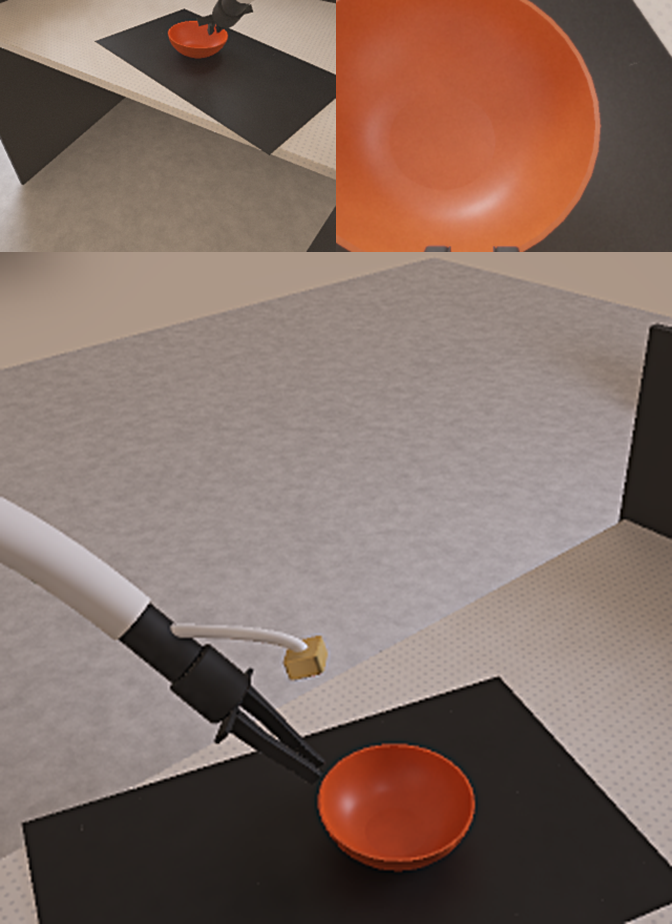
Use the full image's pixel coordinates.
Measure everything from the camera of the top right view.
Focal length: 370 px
the surface at (467, 213) depth: 0.23 m.
viewer distance to the bowl @ (433, 120): 0.26 m.
depth reading for the surface at (438, 146): 0.25 m.
d_depth(the surface at (387, 91), the surface at (576, 187)): 0.05 m.
estimated depth of the surface at (349, 1): 0.22 m.
the surface at (428, 222) distance from viewpoint: 0.22 m.
range to the surface at (342, 8): 0.22 m.
